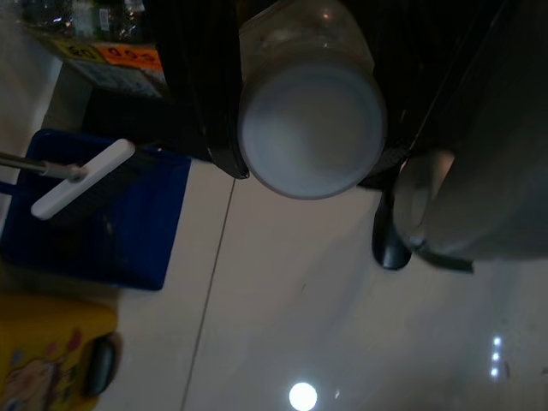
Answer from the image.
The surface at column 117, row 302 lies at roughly 58.8cm from the camera.
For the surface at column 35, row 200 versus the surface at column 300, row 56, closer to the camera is the surface at column 300, row 56.
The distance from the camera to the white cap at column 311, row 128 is 7.4cm.
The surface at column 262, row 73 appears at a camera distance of 7.0cm.
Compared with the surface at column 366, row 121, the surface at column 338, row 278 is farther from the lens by 49.3cm.
